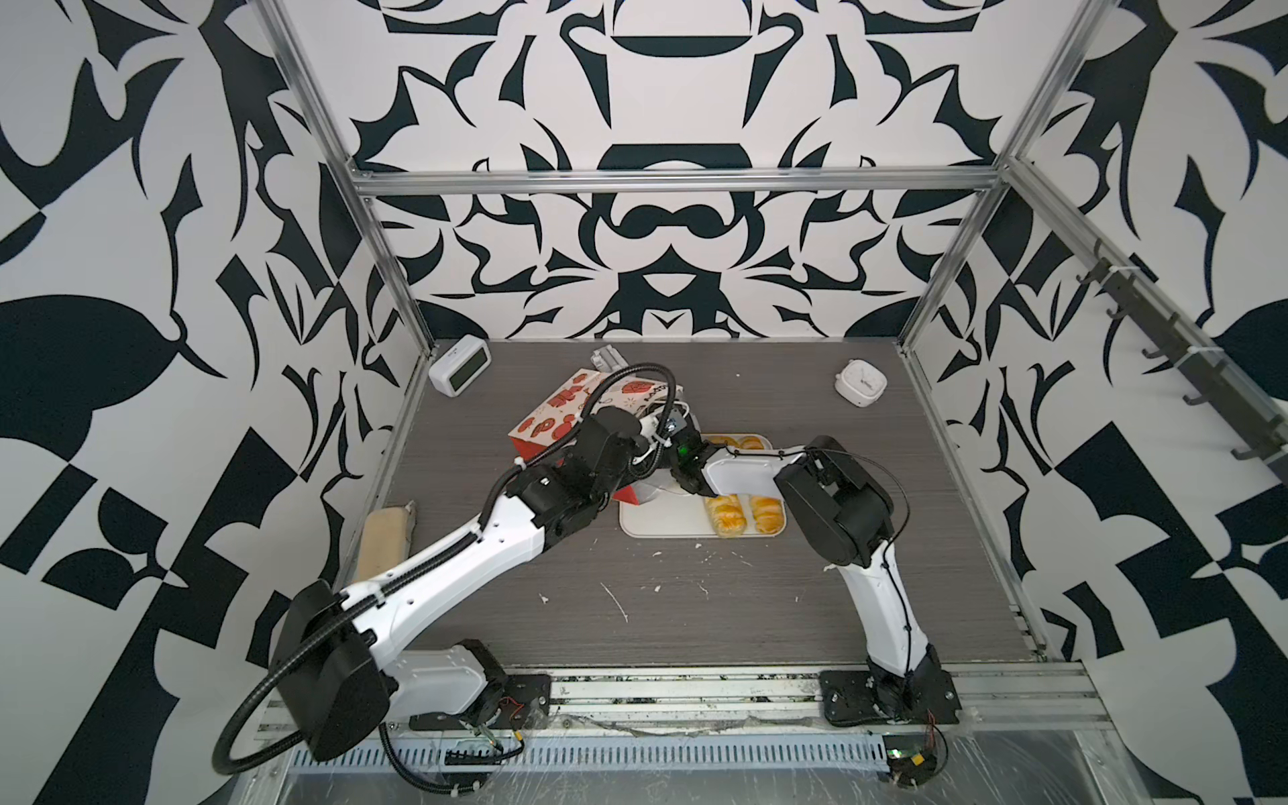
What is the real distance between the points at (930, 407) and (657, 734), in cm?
89.5
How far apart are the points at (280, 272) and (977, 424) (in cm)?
128.4
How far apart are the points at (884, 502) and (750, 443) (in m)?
0.428
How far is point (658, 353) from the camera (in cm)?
123.2
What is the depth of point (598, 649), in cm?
80.6
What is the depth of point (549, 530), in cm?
53.1
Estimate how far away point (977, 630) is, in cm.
82.1
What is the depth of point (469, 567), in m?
0.465
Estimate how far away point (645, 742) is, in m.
0.720
